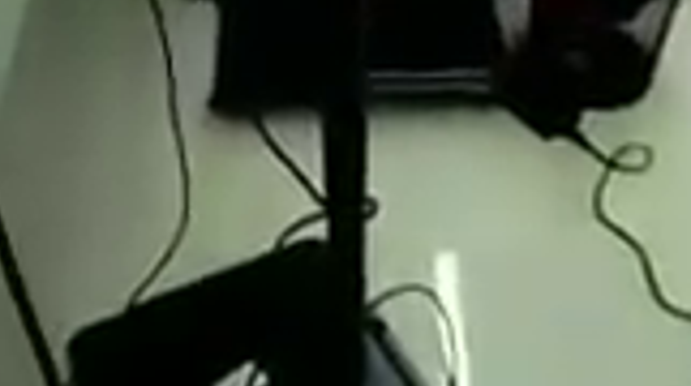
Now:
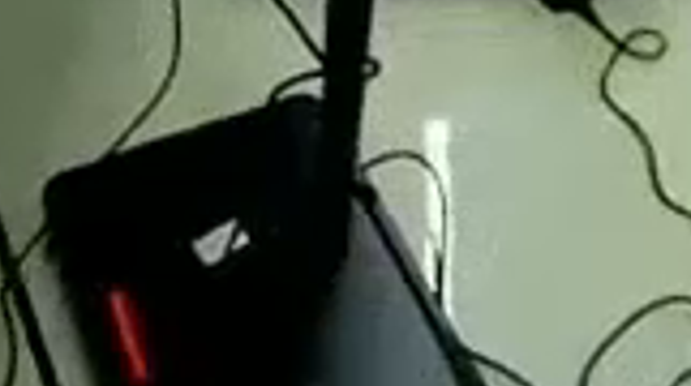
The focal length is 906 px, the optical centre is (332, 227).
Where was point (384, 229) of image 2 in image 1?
[396, 360]
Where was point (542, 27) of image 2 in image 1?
[533, 153]
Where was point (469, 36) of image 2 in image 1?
[463, 169]
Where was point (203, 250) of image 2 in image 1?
out of view
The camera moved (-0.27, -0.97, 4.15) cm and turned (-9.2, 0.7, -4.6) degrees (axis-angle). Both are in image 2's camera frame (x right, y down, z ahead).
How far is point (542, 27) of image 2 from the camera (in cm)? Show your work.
In image 1: (533, 153)
Lens distortion: too large to triangulate
Depth by eye ≈ 125.9 cm
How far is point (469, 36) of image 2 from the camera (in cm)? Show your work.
In image 1: (463, 169)
Lens distortion: small
Without the rotation = (463, 169) rotated by (9.2, -0.7, 4.6) degrees = (465, 31)
Parallax in y = 31 - 36 = -5 px, too small to triangulate
Depth by eye ≈ 124.5 cm
